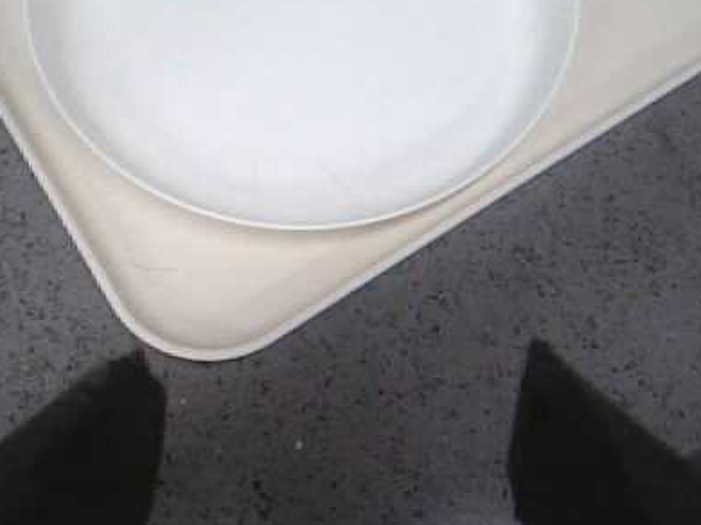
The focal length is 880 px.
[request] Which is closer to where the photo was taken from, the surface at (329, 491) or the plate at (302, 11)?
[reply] the surface at (329, 491)
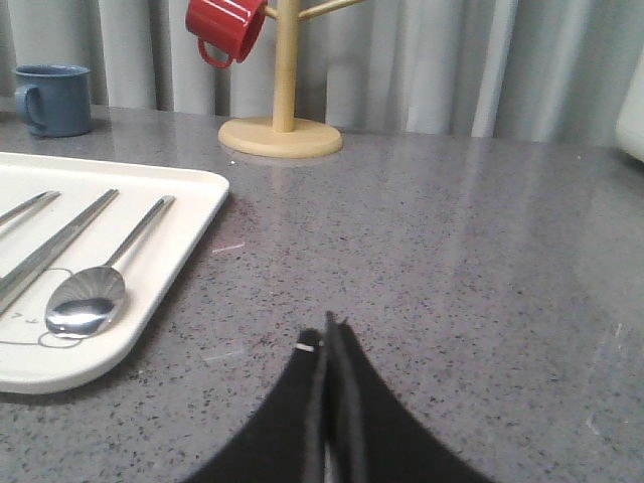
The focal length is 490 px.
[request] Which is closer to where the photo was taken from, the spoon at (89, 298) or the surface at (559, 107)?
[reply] the spoon at (89, 298)
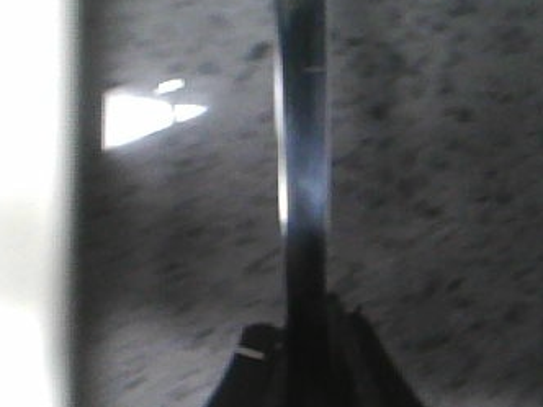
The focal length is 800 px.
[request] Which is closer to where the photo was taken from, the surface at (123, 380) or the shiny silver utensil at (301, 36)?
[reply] the shiny silver utensil at (301, 36)
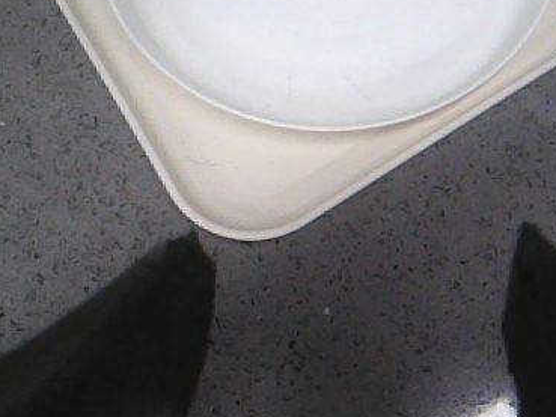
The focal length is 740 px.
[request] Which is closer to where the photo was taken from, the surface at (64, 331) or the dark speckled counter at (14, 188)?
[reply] the surface at (64, 331)
